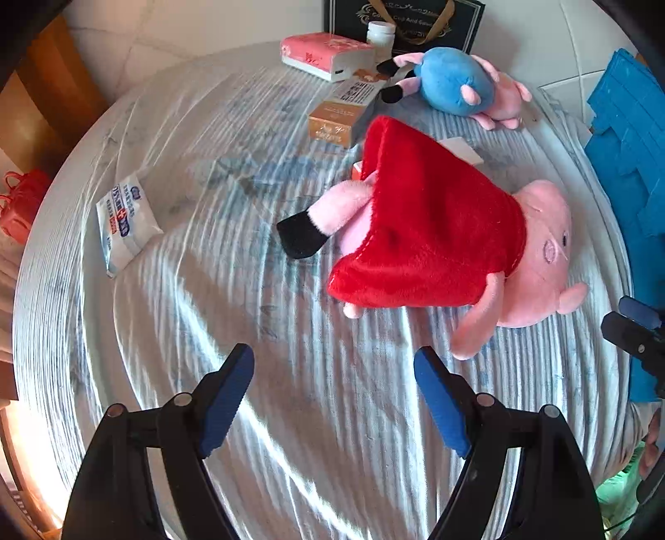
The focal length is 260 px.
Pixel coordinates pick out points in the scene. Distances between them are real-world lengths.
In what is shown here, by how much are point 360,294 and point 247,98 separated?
31.4cm

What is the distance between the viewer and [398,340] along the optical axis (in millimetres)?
174

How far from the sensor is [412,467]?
0.468ft

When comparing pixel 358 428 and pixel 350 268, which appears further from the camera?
pixel 358 428

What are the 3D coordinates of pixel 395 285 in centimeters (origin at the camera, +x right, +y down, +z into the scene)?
(3.1, 0.3, 12.0)

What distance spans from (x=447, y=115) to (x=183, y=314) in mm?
374

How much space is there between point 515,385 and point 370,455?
0.132 m

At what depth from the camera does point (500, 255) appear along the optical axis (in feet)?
0.360

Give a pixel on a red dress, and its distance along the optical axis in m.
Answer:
[432, 236], 0.103 m

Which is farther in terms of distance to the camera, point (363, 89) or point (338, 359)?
point (363, 89)

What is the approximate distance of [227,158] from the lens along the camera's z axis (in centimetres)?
22.7

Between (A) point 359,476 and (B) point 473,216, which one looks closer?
(B) point 473,216

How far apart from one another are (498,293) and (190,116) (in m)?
0.390

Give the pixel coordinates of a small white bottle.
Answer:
[380, 35]

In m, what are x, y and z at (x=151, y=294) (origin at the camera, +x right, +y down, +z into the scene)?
(-0.154, 0.012, 0.180)

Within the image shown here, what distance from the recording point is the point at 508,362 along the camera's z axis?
16.7 cm

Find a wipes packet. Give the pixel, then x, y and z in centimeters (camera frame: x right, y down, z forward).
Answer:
(124, 224), at (-19.5, -5.2, 17.8)

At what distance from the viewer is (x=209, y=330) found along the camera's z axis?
17.2cm

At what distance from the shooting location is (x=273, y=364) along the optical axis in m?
0.167

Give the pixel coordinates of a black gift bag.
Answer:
[403,20]

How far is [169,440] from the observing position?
1.87 inches
